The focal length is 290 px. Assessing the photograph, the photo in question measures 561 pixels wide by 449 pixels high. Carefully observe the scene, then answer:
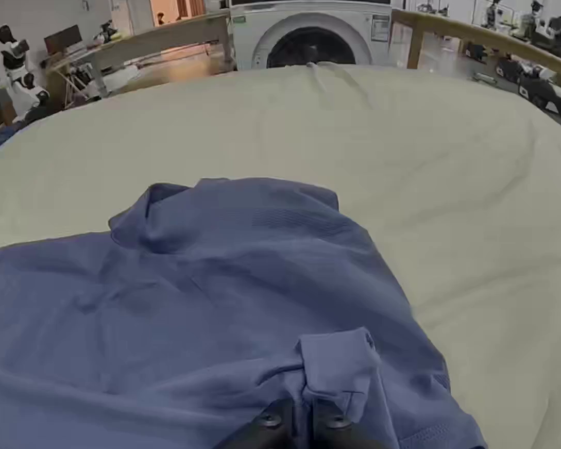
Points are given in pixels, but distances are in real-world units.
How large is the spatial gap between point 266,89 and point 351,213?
386mm

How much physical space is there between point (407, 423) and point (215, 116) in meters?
0.460

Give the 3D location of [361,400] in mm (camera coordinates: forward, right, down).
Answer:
(136, 44, 96)

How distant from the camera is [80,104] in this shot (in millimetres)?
3413

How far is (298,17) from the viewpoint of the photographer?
0.922 metres

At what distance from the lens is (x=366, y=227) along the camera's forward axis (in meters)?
0.231

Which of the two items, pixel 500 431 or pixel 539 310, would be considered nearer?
pixel 500 431

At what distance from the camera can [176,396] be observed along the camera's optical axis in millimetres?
161

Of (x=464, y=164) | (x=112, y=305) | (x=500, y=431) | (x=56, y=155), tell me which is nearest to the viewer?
(x=500, y=431)

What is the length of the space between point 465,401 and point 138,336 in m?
0.235

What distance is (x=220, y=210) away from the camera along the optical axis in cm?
23.3

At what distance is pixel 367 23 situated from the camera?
0.908 m

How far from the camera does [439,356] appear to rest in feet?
0.545

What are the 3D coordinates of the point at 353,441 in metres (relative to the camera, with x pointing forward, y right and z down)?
(0.096, 0.030, 0.090)

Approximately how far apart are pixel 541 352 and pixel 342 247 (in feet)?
0.566

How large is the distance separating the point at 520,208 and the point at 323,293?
0.782 feet

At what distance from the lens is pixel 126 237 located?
25.9 centimetres

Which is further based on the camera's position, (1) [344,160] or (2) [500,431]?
(1) [344,160]

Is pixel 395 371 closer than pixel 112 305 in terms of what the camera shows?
Yes

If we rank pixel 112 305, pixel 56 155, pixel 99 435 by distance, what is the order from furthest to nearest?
pixel 56 155 > pixel 112 305 > pixel 99 435

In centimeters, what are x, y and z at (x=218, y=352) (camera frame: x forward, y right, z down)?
(18.5, -4.4, 8.7)

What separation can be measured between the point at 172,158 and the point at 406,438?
0.368 metres

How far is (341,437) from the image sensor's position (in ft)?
0.324
